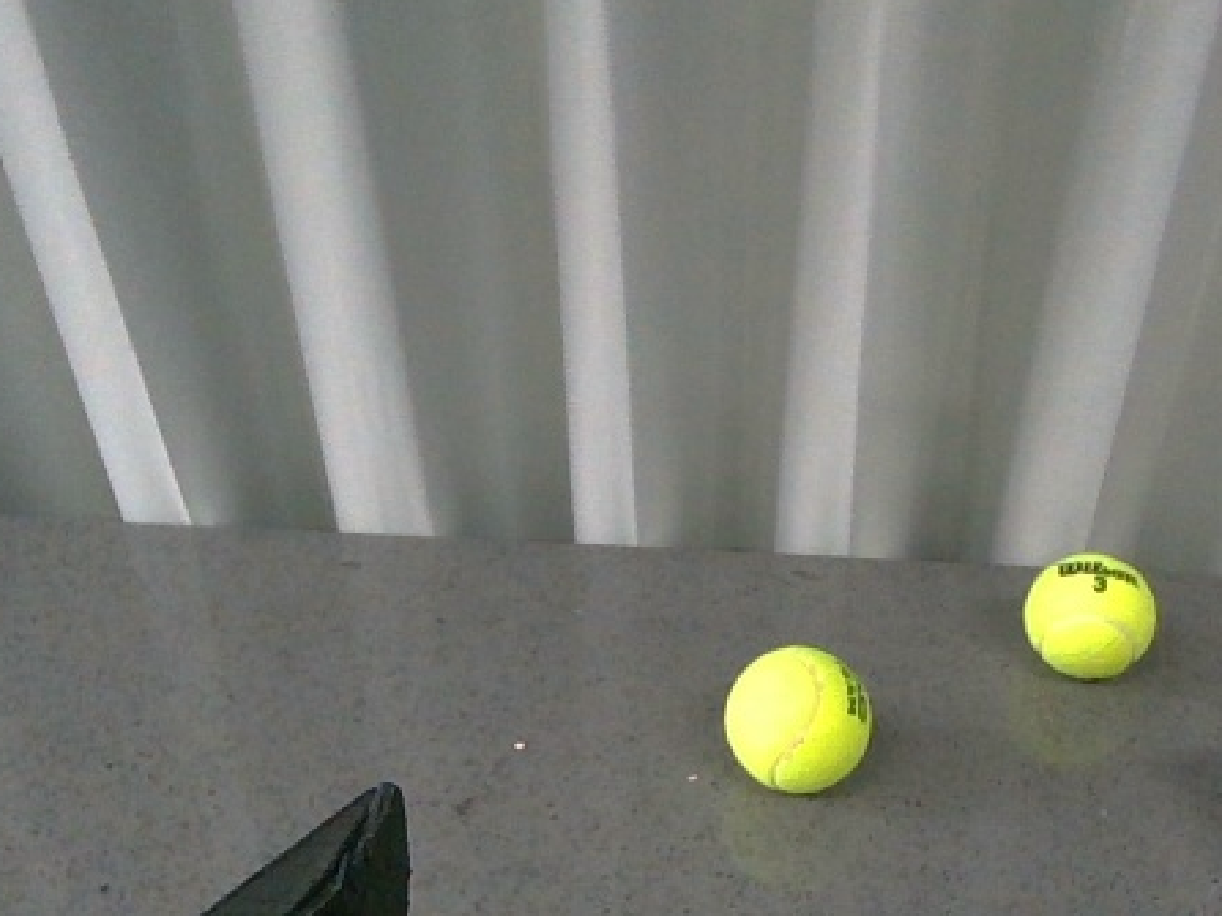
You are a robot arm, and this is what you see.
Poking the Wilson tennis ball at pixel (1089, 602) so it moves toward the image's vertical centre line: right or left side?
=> right
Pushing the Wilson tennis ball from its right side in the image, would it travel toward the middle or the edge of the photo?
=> the middle
